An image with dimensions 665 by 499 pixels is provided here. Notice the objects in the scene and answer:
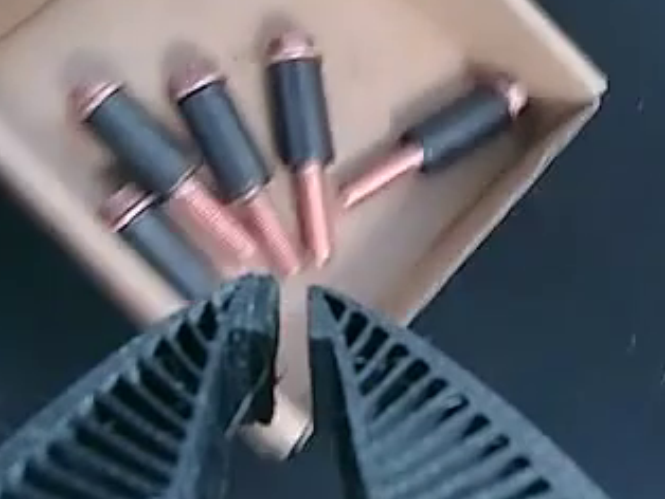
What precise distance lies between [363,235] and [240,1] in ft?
0.313

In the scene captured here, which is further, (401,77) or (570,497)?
(401,77)

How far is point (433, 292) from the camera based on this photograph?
0.317 metres

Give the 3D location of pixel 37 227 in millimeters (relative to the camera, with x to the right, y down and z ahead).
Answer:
(-95, -7, 309)

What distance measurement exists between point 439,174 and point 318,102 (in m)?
0.053

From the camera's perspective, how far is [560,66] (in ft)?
1.130

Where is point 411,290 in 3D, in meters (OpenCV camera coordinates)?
(0.027, 0.014, 0.325)

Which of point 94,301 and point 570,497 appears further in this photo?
point 94,301

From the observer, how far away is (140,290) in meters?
0.286

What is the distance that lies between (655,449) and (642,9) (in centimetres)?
17.5

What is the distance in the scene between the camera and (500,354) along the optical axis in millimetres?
340

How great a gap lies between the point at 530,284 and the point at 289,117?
0.106 meters

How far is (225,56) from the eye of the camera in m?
0.334

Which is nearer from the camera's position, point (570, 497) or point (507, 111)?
point (570, 497)

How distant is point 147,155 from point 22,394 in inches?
3.23

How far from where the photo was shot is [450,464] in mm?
99

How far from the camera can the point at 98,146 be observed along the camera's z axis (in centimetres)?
31.8

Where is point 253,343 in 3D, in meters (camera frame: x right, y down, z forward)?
(-0.010, 0.012, 0.123)

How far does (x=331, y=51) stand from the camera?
346mm

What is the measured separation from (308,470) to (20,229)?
0.120m

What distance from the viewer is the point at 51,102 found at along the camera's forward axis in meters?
0.315
